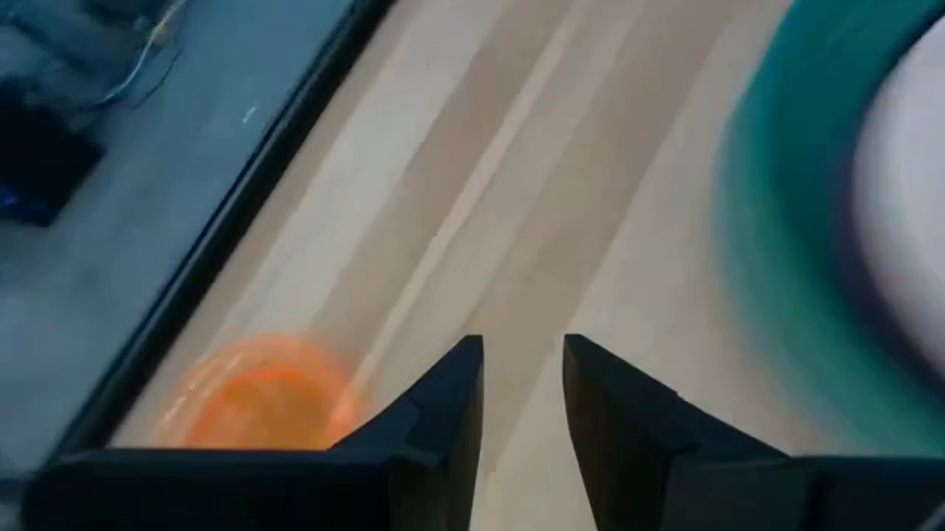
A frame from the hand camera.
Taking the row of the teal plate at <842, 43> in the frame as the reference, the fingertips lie below it.
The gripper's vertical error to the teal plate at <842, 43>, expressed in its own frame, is 3 inches up.
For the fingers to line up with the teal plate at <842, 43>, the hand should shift 6 inches right.
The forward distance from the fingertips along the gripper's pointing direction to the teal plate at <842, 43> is 5 inches.
